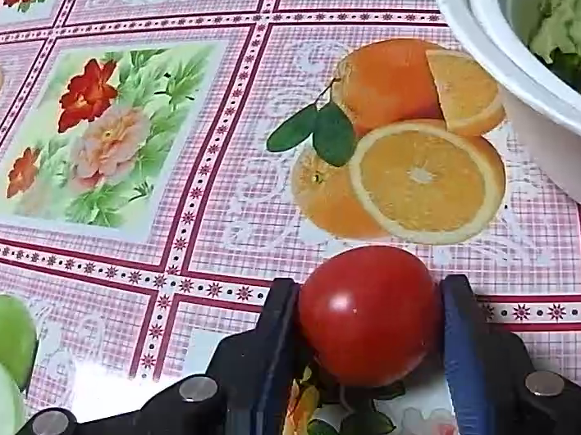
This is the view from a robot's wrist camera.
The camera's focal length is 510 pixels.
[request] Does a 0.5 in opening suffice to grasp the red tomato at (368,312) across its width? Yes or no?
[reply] No.
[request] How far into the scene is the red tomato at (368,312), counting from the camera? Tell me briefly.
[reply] From the viewpoint of this photo, the red tomato at (368,312) is 102 mm away.
